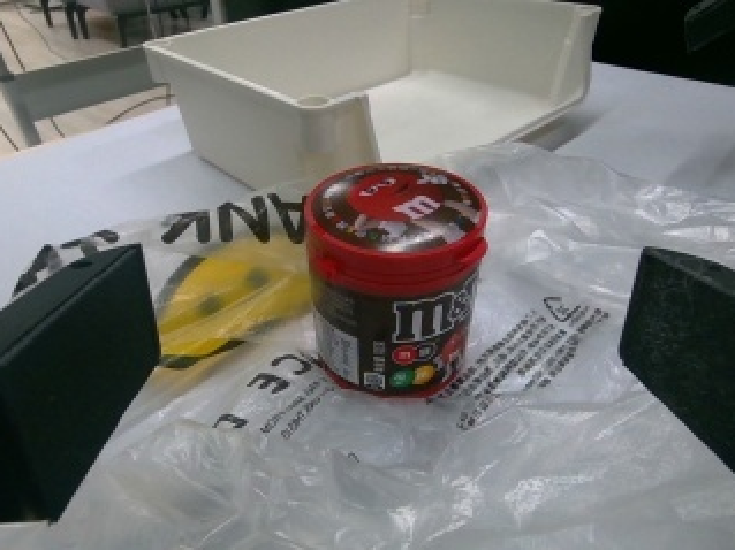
1. From this vantage point, how far off is the surface at 279,83? Answer in millimetres. Just the number.
422
2. Find the distance between the surface at 422,196 and the camera. Answer in millimetres. Just the number.
176
3. Depth reading at the surface at 24,245? Answer in millimetres. Just the number.
292
4. Depth reading at the surface at 508,268? Answer in millimetres. Just the number.
260
5. How far is it from the surface at 422,196 over to the surface at 289,33? Answer in millimetres. Just the number.
303
6. Depth estimate for the surface at 270,100, please. Answer in millimetres. Just the number.
252
